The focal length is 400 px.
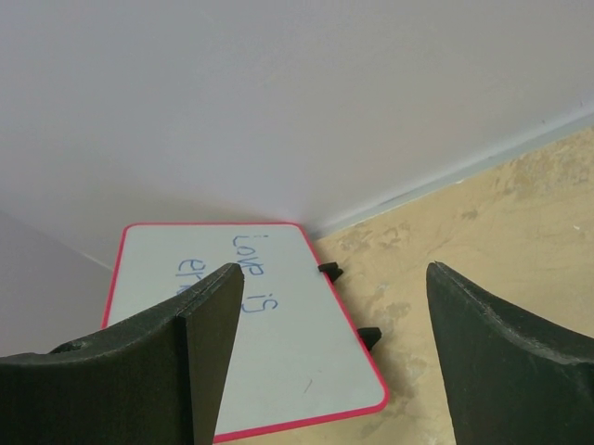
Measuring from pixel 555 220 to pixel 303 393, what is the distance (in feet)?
1.14

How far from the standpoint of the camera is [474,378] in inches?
3.66

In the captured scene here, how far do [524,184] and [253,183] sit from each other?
0.42m

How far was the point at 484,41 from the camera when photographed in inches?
17.94

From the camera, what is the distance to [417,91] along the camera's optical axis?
519 mm

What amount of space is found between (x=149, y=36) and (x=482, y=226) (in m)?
0.48

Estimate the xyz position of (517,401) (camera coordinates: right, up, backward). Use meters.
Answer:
(0.041, -0.034, -0.070)

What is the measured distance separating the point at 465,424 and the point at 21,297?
934mm

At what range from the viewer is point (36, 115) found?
645 millimetres

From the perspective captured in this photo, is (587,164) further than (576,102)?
No

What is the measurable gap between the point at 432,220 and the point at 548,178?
6.38 inches

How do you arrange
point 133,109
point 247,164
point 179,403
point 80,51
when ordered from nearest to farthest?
1. point 179,403
2. point 80,51
3. point 133,109
4. point 247,164

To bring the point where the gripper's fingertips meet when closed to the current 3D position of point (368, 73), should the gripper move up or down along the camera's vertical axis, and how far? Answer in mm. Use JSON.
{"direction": "up", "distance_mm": 208}

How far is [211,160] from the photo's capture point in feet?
2.19

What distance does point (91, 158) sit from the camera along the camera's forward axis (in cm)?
70.2

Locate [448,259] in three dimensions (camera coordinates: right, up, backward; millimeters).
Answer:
(201, -48, -514)

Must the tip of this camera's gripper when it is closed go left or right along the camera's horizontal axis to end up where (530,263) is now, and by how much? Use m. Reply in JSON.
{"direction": "right", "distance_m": 0.253}

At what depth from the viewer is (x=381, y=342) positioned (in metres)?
0.51

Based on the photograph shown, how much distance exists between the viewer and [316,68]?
51.6cm

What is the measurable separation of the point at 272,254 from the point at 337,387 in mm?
275

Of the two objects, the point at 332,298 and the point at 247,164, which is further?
the point at 247,164

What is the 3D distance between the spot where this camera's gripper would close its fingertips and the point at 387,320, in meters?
0.41

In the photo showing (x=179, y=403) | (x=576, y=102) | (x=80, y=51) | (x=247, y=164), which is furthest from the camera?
(x=247, y=164)

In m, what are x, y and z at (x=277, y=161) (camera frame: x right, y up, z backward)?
(-0.028, 0.096, -0.650)

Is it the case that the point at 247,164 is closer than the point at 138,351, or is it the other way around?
the point at 138,351

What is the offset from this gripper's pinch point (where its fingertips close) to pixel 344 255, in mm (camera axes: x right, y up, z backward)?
(66, -37, -512)

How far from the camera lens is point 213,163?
0.67 meters
